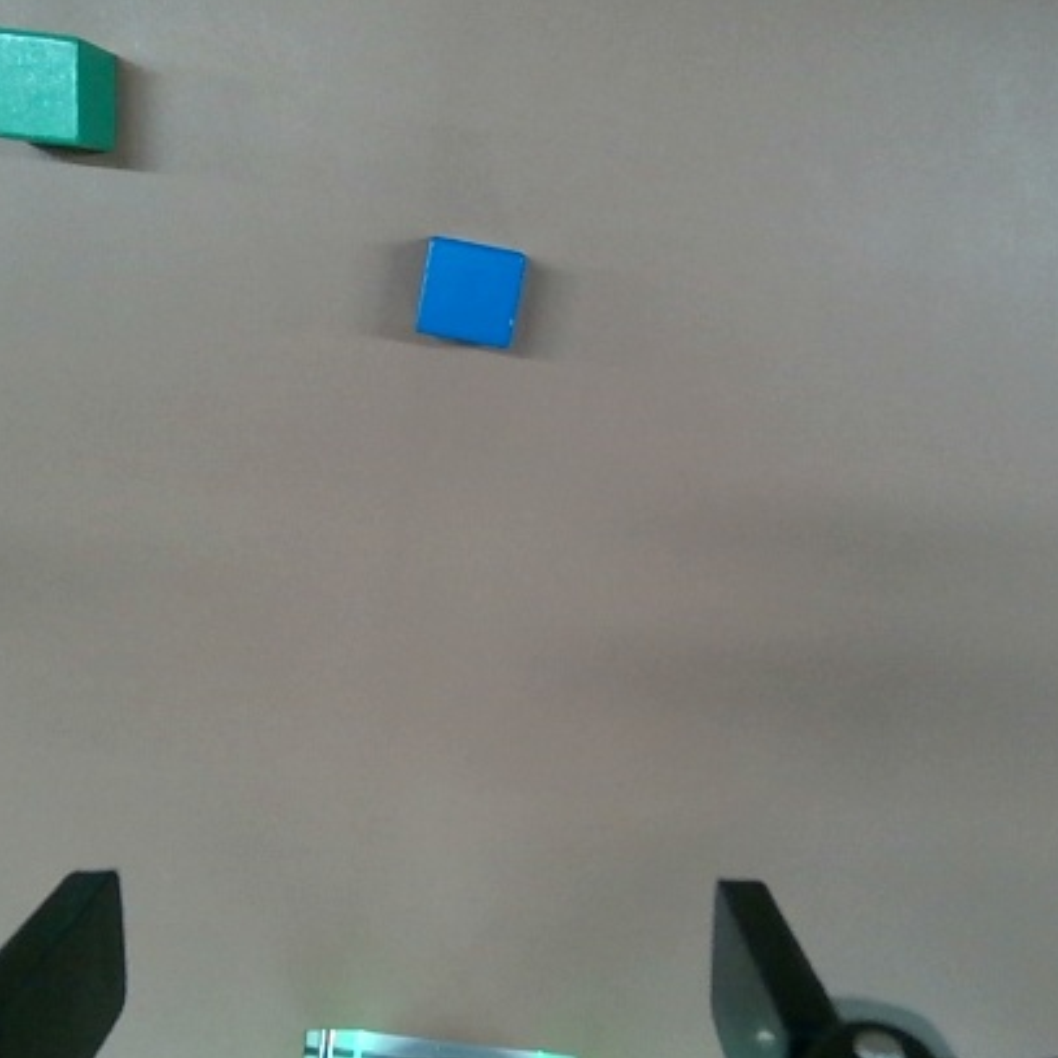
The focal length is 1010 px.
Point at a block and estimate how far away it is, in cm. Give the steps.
Location: (48, 87)
Endpoints: (41, 143), (53, 34)
Span in pixels = sqrt((53 - 41)^2 + (143 - 34)^2) = 110 px
Actual span ≈ 5.1 cm
Distance from the camera = focal length * actual span / span in pixels = 1010 * 5.1 / 110 = 46.8 cm
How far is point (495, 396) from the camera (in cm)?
58.6
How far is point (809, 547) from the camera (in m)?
0.615
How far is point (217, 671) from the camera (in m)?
0.634
